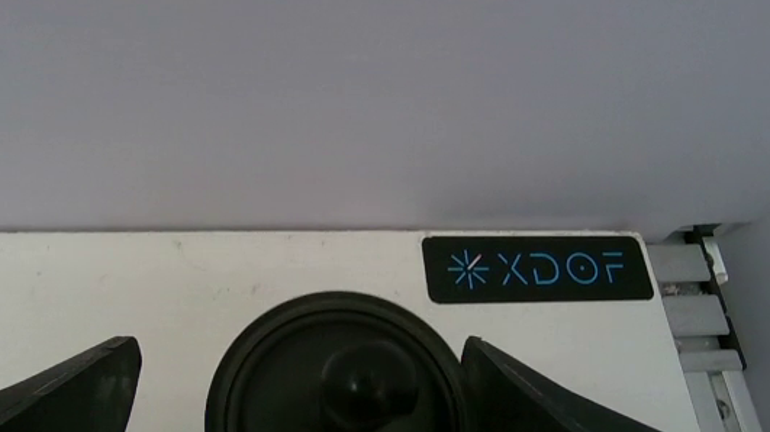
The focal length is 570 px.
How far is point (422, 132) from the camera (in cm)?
21.7
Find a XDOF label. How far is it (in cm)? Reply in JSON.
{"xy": [537, 270], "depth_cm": 26.7}
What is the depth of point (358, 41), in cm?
17.4
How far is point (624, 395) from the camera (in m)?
0.248
